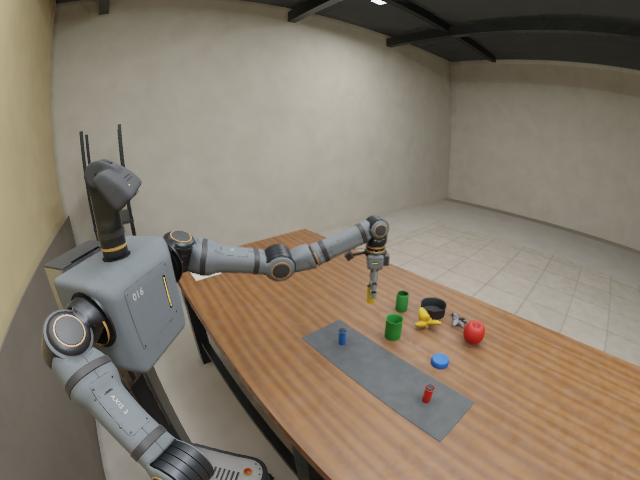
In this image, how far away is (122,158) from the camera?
6.814ft

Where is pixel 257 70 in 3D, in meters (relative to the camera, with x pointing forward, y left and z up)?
(3.442, 0.808, 2.193)

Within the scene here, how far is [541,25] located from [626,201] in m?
3.79

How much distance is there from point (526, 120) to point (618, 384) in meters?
6.25

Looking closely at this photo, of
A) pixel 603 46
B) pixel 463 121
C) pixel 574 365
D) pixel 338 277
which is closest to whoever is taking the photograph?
pixel 574 365

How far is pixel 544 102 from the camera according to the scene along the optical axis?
4569mm

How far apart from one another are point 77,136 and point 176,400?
9.178ft

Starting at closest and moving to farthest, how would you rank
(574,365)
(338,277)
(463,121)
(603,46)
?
(574,365) → (338,277) → (603,46) → (463,121)

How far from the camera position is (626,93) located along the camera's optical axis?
10.042 feet

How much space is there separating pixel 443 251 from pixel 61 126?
16.189 feet

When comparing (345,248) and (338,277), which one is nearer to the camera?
(345,248)

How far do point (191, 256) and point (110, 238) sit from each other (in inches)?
10.60

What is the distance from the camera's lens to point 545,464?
499 millimetres

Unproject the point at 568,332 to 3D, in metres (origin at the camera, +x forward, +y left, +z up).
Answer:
(2.031, -2.281, -0.849)

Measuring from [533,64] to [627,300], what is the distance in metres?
4.96

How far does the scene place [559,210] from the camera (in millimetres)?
4924

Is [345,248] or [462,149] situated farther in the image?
[462,149]

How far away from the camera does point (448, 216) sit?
5575 millimetres

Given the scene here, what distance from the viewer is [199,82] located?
3.05 meters

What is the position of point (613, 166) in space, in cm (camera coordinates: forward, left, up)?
(373.4, -562.7, 140.9)

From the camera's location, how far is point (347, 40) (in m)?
4.12

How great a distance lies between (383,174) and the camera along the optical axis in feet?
17.80

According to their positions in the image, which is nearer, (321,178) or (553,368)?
(553,368)
